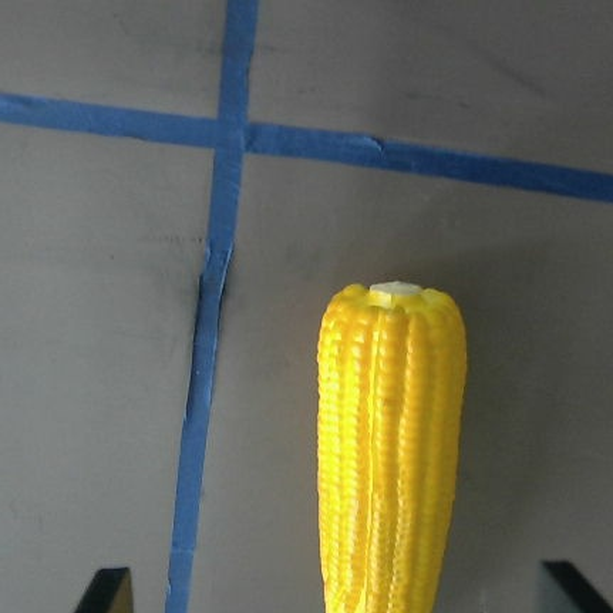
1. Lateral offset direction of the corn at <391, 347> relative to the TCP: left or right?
right
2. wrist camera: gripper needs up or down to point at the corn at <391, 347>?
up
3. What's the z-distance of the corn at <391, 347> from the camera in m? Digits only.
0.209
